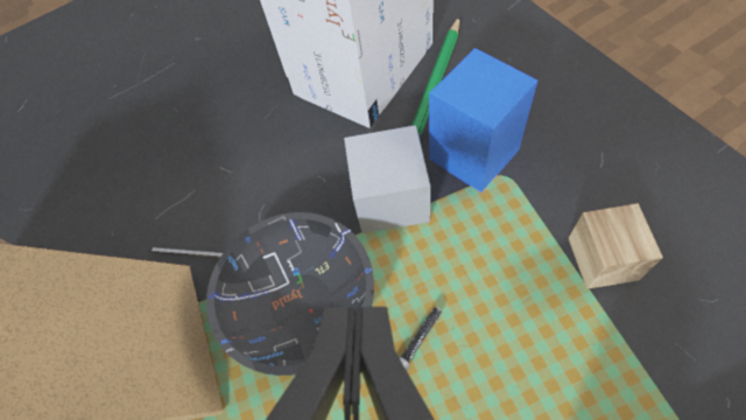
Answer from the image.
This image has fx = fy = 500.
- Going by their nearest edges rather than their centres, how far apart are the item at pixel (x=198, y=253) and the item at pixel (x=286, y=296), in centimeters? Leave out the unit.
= 1.7
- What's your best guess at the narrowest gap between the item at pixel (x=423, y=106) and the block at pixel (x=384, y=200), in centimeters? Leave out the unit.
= 1.0
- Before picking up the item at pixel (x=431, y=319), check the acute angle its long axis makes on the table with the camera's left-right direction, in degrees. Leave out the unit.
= 54
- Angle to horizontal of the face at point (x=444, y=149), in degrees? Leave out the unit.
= 90
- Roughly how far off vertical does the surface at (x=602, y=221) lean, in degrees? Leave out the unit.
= 90
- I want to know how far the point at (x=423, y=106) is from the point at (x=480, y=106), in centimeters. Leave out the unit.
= 8.3
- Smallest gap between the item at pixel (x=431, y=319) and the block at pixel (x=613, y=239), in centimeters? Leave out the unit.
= 8.2
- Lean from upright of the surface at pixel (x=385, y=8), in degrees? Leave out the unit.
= 0
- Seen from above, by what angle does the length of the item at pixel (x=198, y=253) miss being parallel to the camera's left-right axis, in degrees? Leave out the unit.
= 7
